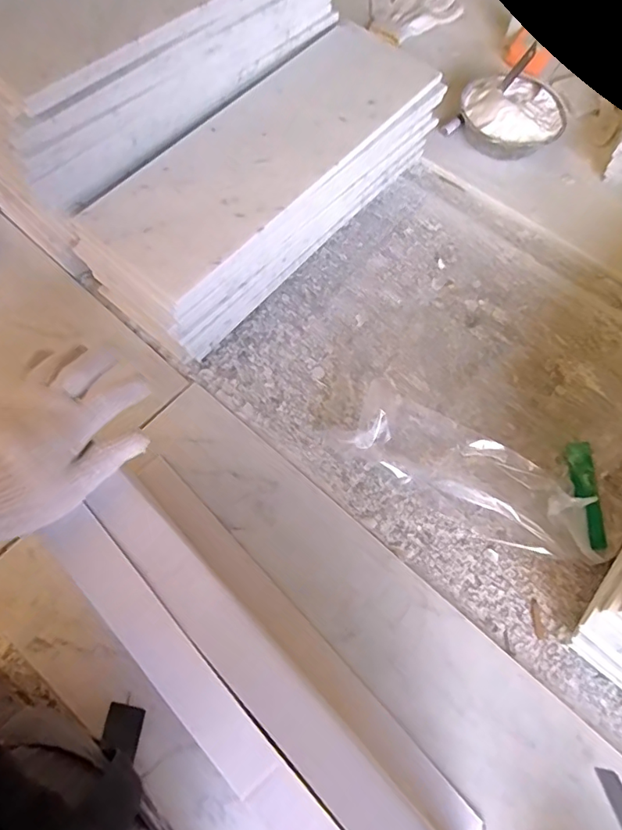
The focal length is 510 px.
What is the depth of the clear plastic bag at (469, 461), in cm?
54.3
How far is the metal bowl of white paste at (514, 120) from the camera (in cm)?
72.9
